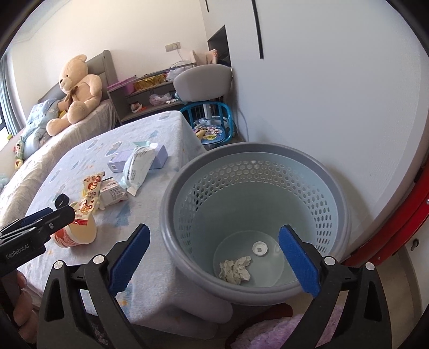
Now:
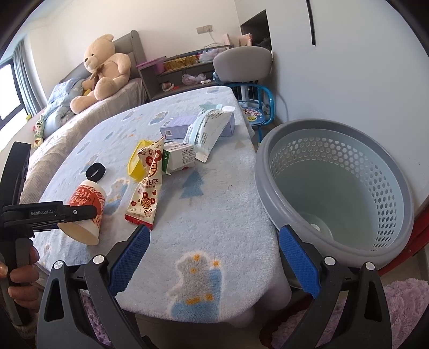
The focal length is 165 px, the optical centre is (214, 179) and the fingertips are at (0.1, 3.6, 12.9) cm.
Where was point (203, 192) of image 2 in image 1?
[129, 223]
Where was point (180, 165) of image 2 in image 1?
[111, 201]
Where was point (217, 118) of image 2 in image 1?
[144, 155]
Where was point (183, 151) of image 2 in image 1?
[110, 190]
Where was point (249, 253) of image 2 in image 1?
[151, 273]
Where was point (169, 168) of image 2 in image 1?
[102, 204]
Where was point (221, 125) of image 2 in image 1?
[149, 160]
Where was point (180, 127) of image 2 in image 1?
[122, 163]
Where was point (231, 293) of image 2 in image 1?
[138, 302]
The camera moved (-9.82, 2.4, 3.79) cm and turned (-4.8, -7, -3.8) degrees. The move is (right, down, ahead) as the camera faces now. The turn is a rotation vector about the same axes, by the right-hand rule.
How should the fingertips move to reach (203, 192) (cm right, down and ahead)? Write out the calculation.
Same point in image 1: (129, 223)
Lens distortion: too large to triangulate
Estimated depth ≈ 21.8 cm
Right of the camera = (x - centre x) * depth / focal length = (203 - 214) * 21.8 / 165 = -1.5 cm
Down from the camera = (y - centre y) * depth / focal length = (192 - 179) * 21.8 / 165 = 1.7 cm
Offset = (right, down, depth) - fingertips = (-1.5, 1.7, 21.8) - (0.1, 3.6, 12.9) = (-1.6, -1.9, 8.9) cm
Between the fingers? no
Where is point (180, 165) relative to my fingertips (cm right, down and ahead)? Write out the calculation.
Same point in image 1: (111, 201)
Lens distortion: too large to triangulate
Estimated depth ≈ 22.5 cm
Right of the camera ≈ -4.8 cm
Down from the camera ≈ -2.0 cm
Offset = (right, down, depth) - fingertips = (-4.8, -2.0, 22.5) - (0.1, 3.6, 12.9) = (-4.9, -5.6, 9.6) cm
Between the fingers? no
